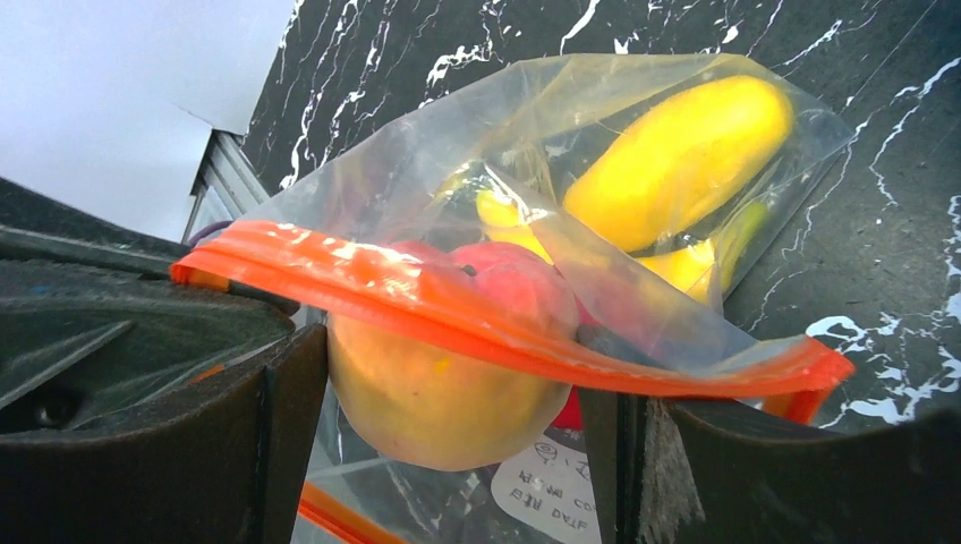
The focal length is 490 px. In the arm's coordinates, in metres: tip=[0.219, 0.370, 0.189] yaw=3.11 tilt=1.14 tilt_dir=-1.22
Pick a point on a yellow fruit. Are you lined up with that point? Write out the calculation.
Yellow fruit: pixel (686, 158)
Where the gripper would land if it went straight down: (453, 333)
Error right in the picture ≈ 0.042 m
Error up in the picture ≈ 0.079 m
Picture right, in the arm's axes = (cos(yaw), sin(yaw)) = (cos(3.11), sin(3.11)) = (-1.000, 0.032)
Picture up, in the arm's axes = (-sin(yaw), cos(yaw)) = (-0.032, -1.000)
Move = error right × picture right + error up × picture up = 0.042 × (-1.000, 0.032) + 0.079 × (-0.032, -1.000) = (-0.045, -0.078) m
Target = tip + move = (0.219, 0.370) + (-0.045, -0.078) = (0.174, 0.292) m
Distance to move = √((-0.045)² + (-0.078)²) = 0.090 m
Lined up (within 0.02 m)? 0.090 ≥ 0.02, so no
